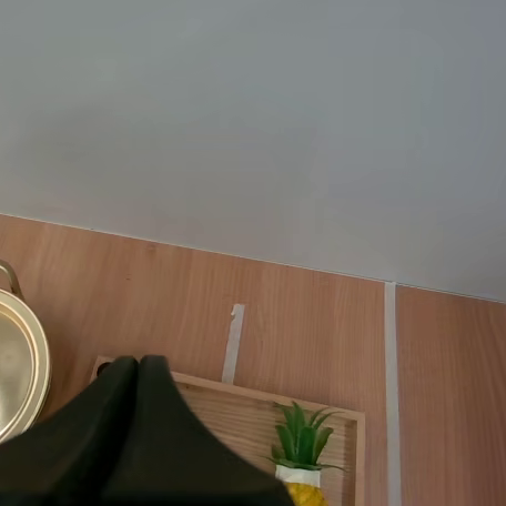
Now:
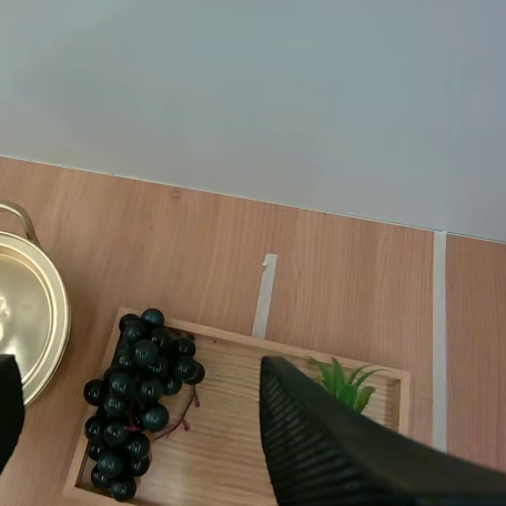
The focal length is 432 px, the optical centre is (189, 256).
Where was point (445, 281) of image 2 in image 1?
[395, 328]
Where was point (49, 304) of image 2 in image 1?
[31, 354]
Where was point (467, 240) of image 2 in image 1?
[414, 290]
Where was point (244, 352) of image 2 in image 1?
[215, 397]
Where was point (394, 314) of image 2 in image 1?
[351, 359]
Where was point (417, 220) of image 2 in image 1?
[369, 272]
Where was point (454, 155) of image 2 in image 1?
[393, 219]
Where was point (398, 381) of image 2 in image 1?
[355, 422]
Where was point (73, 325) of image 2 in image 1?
[53, 374]
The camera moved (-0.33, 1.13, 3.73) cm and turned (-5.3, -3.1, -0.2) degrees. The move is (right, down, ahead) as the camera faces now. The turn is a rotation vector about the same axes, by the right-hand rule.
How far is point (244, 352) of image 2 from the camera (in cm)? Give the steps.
Match in image 1: (215, 397)
Lens distortion: small
Without the rotation = (215, 397) rotated by (5.3, 3.1, 0.2) degrees = (237, 355)
Disparity in x = 237 − 244 = -7 px, too small to triangulate
Depth by eye ≈ 39.5 cm
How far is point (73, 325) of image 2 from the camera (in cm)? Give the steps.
Match in image 1: (53, 374)
Lens distortion: small
Without the rotation = (53, 374) rotated by (5.3, 3.1, 0.2) degrees = (80, 330)
Disparity in x = 80 − 73 = 7 px, too small to triangulate
Depth by eye ≈ 42.3 cm
